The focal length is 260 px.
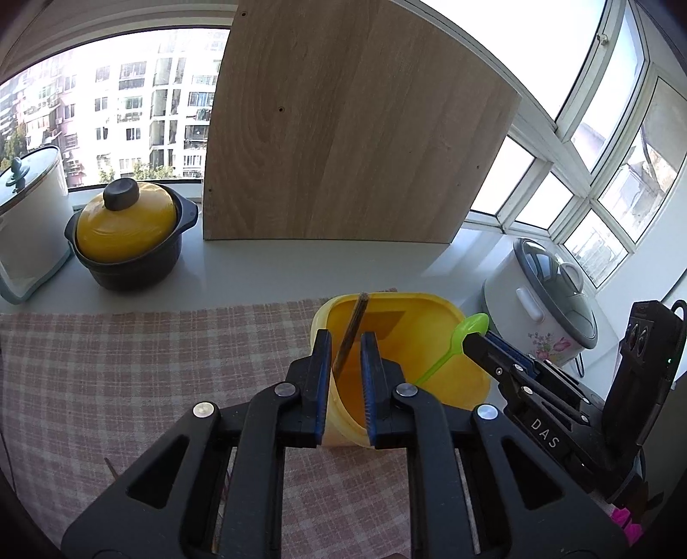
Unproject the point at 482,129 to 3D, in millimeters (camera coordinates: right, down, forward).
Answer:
(272, -279, 414)

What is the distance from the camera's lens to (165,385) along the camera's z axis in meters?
0.213

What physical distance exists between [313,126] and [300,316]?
0.255 meters

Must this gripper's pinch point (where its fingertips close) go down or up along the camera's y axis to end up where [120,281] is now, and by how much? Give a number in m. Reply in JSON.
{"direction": "up", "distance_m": 0.023}

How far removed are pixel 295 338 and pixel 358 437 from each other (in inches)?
7.63

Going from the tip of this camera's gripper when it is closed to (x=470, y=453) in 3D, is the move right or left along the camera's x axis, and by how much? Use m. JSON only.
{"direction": "right", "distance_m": 0.036}

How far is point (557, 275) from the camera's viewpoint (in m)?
0.391

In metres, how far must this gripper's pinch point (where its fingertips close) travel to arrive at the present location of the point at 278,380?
0.178

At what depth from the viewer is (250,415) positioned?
0.062 metres

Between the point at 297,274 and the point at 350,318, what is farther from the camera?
the point at 297,274

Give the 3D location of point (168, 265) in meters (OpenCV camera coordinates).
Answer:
(-0.225, -0.007, 0.285)

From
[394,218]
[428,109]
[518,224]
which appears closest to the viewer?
[428,109]

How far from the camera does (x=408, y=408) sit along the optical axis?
0.224ft

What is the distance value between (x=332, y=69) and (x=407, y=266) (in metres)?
0.366

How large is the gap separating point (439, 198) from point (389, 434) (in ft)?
1.687

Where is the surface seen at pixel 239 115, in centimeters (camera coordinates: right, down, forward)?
(-13.0, -19.3, 26.9)

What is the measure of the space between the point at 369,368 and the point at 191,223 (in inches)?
11.35

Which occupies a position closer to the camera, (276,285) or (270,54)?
(270,54)

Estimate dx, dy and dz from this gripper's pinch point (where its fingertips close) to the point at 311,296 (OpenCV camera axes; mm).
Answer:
(-46, 1, 239)

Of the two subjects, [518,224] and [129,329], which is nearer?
[129,329]

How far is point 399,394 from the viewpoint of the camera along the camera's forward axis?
7.4 cm

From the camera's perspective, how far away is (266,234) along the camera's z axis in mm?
409

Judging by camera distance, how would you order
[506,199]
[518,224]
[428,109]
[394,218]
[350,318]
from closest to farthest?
[350,318], [428,109], [394,218], [506,199], [518,224]

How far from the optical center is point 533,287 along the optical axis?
33.9 cm

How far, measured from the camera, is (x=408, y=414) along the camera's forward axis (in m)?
0.068

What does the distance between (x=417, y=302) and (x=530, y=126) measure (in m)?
0.633

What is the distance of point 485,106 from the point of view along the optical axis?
0.379 meters
